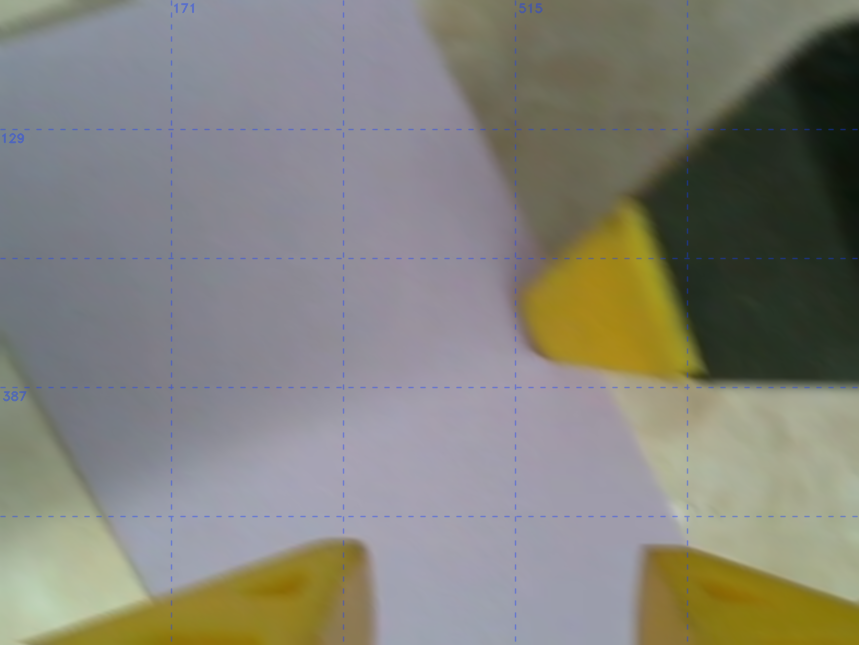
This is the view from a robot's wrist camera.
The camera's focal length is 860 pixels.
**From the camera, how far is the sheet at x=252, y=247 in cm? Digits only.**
18.1

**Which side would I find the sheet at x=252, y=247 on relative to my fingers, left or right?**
left

